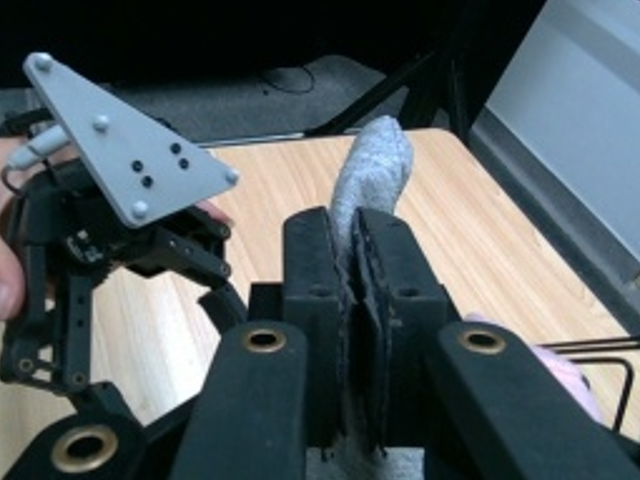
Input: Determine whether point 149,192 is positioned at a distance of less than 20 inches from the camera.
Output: yes
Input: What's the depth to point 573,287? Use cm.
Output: 58.7
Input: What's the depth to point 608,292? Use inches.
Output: 58.3
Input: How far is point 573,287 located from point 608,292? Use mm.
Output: 1027
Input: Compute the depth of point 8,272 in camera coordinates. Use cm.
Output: 21.1
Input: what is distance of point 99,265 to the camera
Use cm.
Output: 24.0
